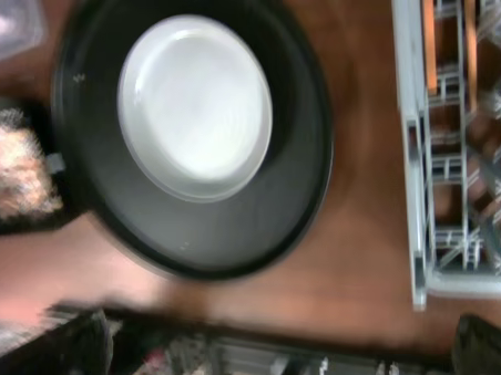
Q1. How much approach distance remains between the fingertips and the round black tray at pixel (x=207, y=241)?
A1. 12.3 in

Q2. Tell me whether the round black tray at pixel (x=207, y=241) is left or right of the end effector.
A2. Left

